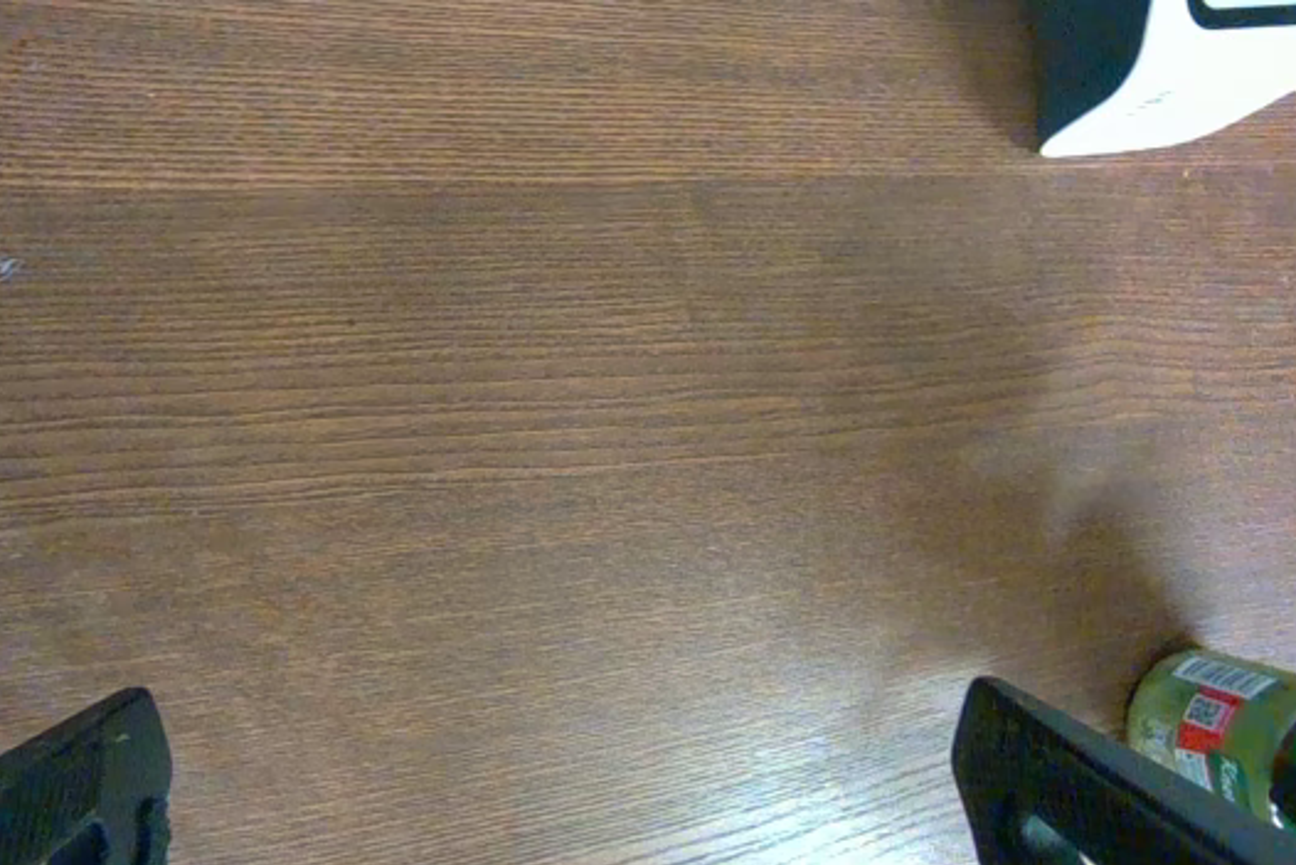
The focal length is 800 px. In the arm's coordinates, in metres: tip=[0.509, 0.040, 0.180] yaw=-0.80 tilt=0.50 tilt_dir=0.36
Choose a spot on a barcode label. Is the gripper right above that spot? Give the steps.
Barcode label: at (1203, 710)
Going straight down, the gripper lands at: (445, 542)
Gap right in the picture ≈ 0.295 m
Gap up in the picture ≈ -0.069 m
Picture right, in the arm's axes = (cos(yaw), sin(yaw)) = (cos(-0.80), sin(-0.80)) = (0.697, -0.717)
Picture up, in the arm's axes = (-sin(yaw), cos(yaw)) = (0.717, 0.697)
Move = gap right × picture right + gap up × picture up = 0.295 × (0.697, -0.717) + (-0.069) × (0.717, 0.697) = (0.156, -0.260) m
New position = tip + move = (0.509, 0.040) + (0.156, -0.260) = (0.665, -0.220) m
Distance to move = √(0.156² + (-0.260)²) = 0.303 m
Lined up (within 0.02 m)? 0.303 ≥ 0.02, so no
